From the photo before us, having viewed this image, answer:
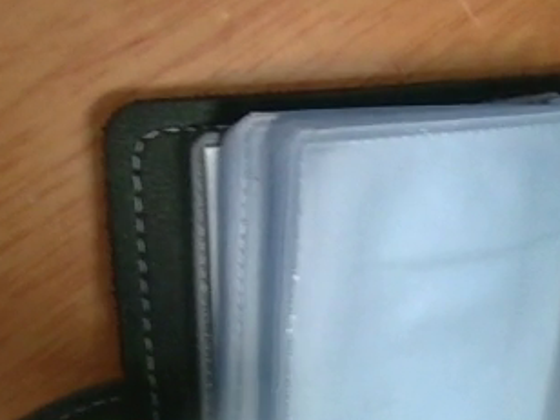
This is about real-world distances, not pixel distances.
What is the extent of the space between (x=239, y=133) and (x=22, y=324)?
40 millimetres

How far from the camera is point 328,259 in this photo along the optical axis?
99mm

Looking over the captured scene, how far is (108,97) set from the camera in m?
0.093

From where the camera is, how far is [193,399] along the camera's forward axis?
103mm

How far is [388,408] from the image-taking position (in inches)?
4.45

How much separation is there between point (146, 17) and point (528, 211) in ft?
0.211

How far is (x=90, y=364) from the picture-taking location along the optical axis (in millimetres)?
102

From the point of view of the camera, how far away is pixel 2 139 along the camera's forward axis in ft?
0.292

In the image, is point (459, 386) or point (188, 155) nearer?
point (188, 155)

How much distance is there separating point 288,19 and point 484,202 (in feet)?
0.129

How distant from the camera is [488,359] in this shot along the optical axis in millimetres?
119

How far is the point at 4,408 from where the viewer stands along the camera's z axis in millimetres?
98

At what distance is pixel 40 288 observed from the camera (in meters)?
0.096

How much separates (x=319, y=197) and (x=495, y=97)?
0.138 feet

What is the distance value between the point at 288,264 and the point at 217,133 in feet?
0.066

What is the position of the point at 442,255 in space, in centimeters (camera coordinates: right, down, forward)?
(2.4, 0.7, 10.8)

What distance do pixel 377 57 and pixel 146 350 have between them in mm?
55

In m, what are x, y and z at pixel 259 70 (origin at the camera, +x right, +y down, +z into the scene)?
(-0.003, -0.019, 0.102)

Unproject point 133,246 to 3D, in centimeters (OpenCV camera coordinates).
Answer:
(-2.0, 0.5, 9.6)

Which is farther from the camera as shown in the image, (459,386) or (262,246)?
(459,386)
